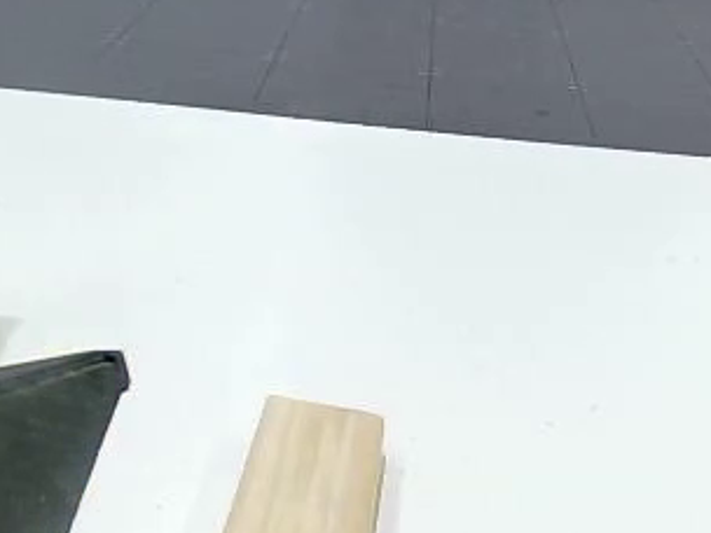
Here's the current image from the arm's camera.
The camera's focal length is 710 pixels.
Question: how far away is point (511, 295) from the camera in this shot
Answer in a sentence.
Answer: The estimated depth of point (511, 295) from the camera is 28.6 cm.

Question: What is the distance between the camera and point (356, 361)? Answer in a sentence.
Answer: The camera sees point (356, 361) at a depth of 25.5 cm.

Question: please estimate depth for point (174, 335)
Answer in a sentence.
Answer: The depth of point (174, 335) is 26.8 cm.

Question: I want to know how far point (5, 316) is from the camera. Answer in a sentence.
Answer: Point (5, 316) sits 27.7 cm from the camera.

